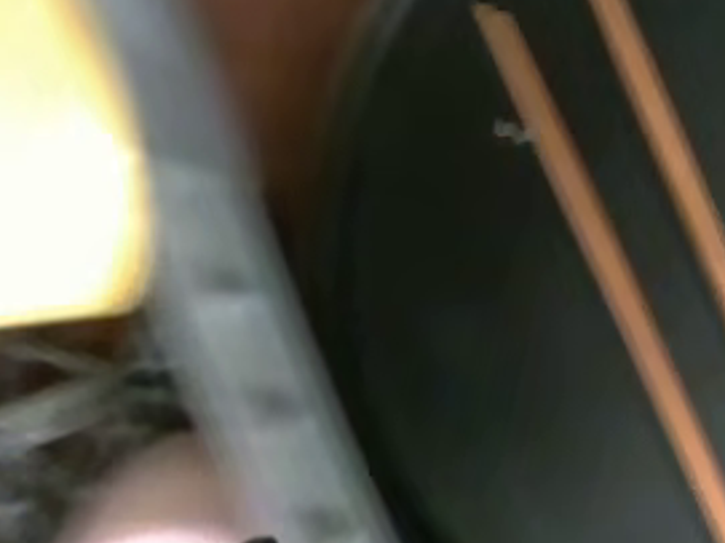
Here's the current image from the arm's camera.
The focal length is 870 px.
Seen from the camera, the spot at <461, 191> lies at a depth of 323mm.
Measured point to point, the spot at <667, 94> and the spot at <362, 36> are 115mm apart.
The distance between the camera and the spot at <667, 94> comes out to 314mm.
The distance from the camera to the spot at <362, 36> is 311mm.
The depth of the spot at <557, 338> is 322mm.
